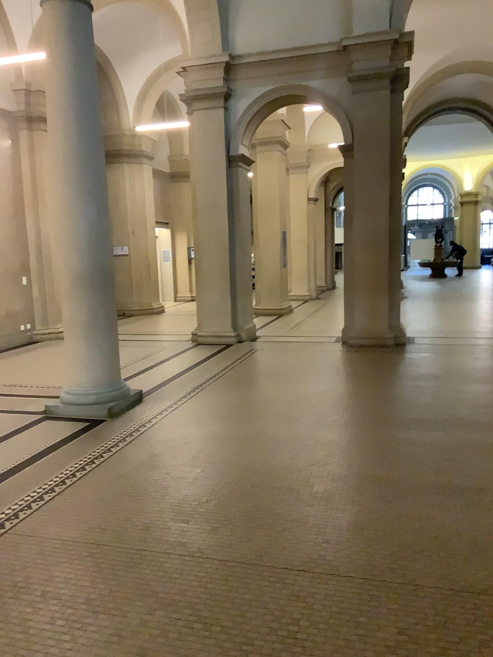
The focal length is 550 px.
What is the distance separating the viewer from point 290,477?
12.3ft

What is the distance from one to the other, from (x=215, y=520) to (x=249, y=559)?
0.45m

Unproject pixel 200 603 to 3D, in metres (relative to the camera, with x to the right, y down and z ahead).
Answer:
(-0.20, 1.26, 2.43)

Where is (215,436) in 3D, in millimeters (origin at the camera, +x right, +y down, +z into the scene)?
(-250, 967, 4582)

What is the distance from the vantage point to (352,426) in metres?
4.69

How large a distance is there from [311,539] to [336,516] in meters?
0.30

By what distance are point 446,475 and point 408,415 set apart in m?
1.19

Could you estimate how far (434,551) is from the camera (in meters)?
2.76

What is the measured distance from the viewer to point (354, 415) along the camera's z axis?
4930mm

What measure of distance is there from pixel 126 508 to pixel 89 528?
11.3 inches

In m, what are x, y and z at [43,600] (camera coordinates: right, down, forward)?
(-0.92, 1.27, 2.48)

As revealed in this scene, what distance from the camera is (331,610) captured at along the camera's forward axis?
235 centimetres

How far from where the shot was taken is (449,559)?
2.69 meters

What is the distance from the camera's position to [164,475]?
3836mm

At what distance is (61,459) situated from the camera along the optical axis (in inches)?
164

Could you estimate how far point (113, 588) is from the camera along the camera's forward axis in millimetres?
2555
